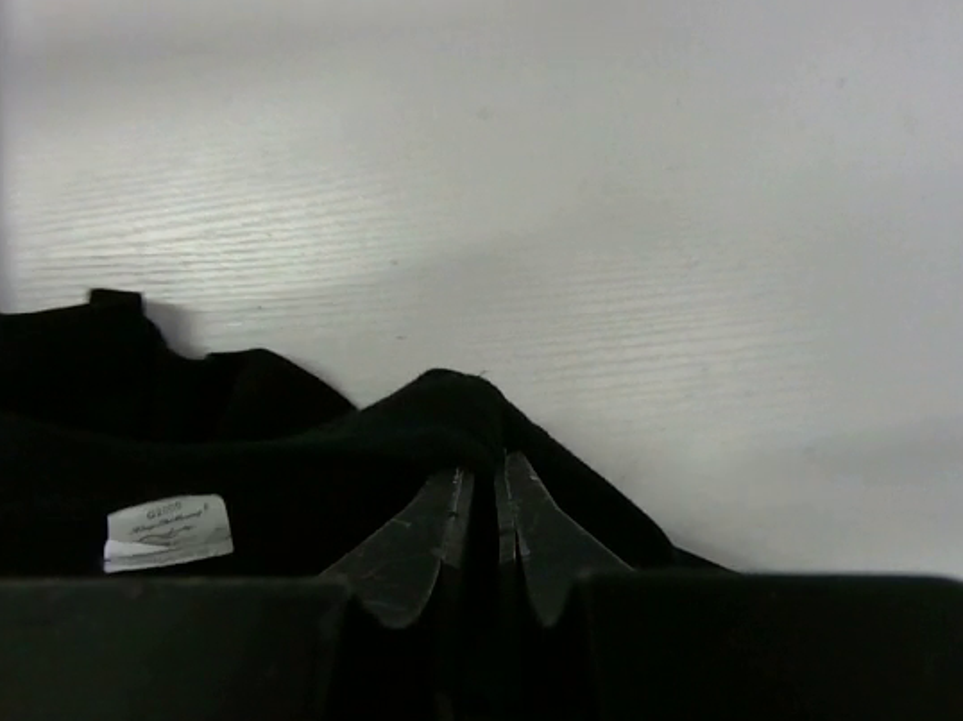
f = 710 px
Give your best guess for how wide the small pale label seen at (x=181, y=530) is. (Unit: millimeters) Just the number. 19
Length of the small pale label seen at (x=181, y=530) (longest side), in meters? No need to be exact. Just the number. 0.04
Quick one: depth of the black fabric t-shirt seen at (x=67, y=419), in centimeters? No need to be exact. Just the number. 21
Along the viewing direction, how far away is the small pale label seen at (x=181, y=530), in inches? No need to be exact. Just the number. 8
